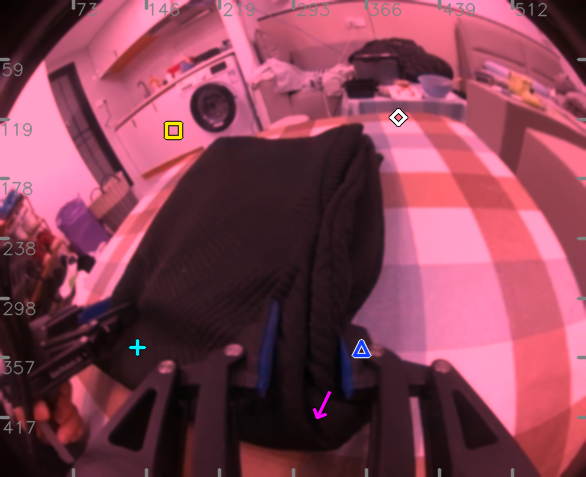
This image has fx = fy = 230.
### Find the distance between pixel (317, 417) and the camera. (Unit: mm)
about 80 millimetres

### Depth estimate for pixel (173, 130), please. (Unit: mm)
about 2118 millimetres

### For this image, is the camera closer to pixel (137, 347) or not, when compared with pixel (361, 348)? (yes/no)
no

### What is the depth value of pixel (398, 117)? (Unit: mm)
about 367 millimetres

